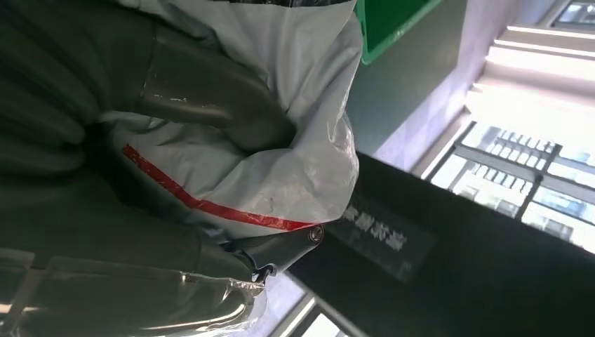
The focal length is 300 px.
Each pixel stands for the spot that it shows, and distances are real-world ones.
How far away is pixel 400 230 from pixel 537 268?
119mm

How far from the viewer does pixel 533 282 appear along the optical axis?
26.1 centimetres

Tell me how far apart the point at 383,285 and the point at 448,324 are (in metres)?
0.06

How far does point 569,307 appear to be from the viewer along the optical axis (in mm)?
247

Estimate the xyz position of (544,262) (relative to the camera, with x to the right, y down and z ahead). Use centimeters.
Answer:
(22.4, 8.1, 26.9)

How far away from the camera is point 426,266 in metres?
0.29

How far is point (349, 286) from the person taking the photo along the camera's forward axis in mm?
288

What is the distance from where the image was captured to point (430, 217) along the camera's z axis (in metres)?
0.31

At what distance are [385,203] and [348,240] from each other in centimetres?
6.0

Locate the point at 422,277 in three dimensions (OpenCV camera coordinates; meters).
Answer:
(0.118, 0.098, 0.280)

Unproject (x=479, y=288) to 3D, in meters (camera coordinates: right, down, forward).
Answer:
(0.163, 0.103, 0.266)

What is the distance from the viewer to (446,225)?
306 mm

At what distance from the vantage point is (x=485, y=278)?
27.0cm

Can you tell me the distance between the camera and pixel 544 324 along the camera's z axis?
24.3 cm

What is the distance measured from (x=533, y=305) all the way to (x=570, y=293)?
0.03 meters

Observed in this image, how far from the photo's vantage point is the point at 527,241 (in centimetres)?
28.3

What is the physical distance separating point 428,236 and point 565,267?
11.4 centimetres

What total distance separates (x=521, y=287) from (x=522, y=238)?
49mm
